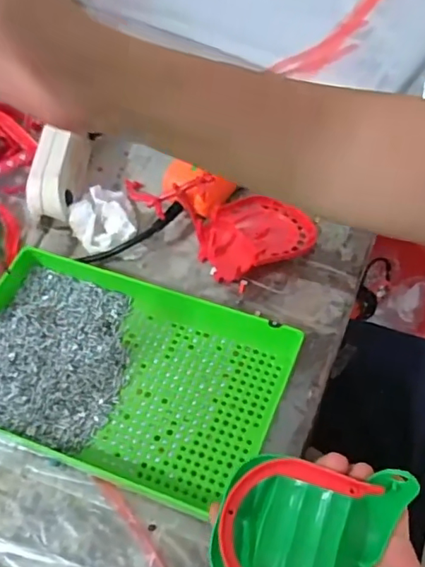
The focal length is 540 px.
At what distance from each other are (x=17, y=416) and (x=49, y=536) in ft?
0.28

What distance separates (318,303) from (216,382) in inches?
4.50

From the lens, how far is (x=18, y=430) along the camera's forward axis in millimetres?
375

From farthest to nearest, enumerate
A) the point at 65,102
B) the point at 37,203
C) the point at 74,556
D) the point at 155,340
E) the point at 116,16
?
the point at 116,16 → the point at 37,203 → the point at 155,340 → the point at 74,556 → the point at 65,102

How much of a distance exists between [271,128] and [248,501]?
8.38 inches

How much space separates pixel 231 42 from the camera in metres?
0.64

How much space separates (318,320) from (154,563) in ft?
0.73

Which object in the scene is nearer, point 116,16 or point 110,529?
point 110,529

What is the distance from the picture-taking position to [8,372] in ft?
1.30

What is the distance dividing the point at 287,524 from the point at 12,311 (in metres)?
0.27

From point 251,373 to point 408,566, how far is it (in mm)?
166

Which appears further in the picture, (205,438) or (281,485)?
(205,438)

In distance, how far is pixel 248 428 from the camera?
37.5 cm

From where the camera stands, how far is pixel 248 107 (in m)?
0.30

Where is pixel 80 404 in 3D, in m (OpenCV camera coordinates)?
(-0.096, 0.090, 0.389)

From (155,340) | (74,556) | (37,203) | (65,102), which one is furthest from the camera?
(37,203)

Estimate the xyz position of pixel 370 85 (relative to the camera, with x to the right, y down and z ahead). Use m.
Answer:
(0.174, -0.215, 0.608)

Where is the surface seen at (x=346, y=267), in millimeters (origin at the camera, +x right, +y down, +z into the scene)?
(116, -13, 461)

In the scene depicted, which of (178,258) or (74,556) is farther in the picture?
(178,258)

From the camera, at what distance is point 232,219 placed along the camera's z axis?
472mm

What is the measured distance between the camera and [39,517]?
363mm

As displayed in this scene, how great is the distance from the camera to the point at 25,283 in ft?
1.48

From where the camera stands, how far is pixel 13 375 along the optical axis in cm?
39.3
